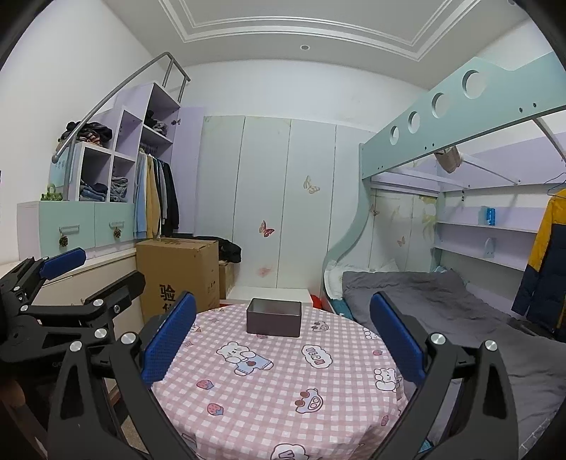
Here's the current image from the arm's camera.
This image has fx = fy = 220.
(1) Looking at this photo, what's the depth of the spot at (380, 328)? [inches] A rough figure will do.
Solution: It's roughly 4 in from the lens.
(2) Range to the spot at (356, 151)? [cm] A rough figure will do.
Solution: Depth: 173 cm.
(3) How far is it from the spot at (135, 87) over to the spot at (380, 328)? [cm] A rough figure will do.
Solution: It comes to 189 cm.
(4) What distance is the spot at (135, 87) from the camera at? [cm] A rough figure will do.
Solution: Roughly 109 cm.
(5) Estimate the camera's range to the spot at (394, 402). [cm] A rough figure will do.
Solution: Close to 26 cm.
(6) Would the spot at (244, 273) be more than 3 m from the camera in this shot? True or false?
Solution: false
